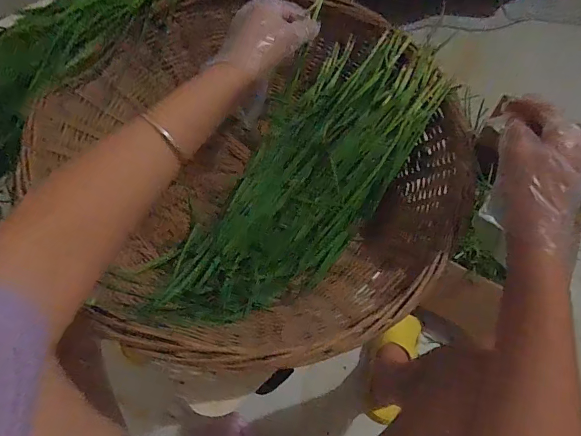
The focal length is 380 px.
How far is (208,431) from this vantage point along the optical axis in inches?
27.79

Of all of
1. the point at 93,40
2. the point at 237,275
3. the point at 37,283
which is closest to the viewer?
the point at 37,283

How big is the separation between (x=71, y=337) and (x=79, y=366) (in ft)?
0.11

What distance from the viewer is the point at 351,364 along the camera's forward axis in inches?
32.46

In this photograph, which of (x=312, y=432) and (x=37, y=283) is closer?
(x=37, y=283)

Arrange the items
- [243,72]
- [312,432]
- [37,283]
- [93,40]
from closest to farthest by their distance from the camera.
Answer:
[37,283]
[243,72]
[93,40]
[312,432]

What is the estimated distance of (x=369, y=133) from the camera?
45.6 centimetres

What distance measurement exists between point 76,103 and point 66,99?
1.2 cm

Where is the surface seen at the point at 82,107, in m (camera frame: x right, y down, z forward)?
(-0.266, -0.141, 0.486)

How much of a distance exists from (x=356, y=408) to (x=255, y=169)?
588mm

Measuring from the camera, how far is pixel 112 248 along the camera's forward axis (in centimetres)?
31.7

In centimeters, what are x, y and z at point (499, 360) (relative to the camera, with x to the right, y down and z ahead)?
(18.7, 12.7, 34.0)

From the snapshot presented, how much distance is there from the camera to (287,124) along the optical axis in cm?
48.7

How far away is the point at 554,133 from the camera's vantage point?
0.33 meters

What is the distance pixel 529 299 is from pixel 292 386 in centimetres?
57.1

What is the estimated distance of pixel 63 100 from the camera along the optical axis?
467 millimetres

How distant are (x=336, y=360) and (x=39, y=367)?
26.17 inches

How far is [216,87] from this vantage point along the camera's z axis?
367mm

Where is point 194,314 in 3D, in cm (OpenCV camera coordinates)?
(-9.8, 9.9, 38.9)

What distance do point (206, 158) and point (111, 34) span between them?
198 mm

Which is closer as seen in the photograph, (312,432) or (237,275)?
(237,275)

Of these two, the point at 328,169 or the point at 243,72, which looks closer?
the point at 243,72

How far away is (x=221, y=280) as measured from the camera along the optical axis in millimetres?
419
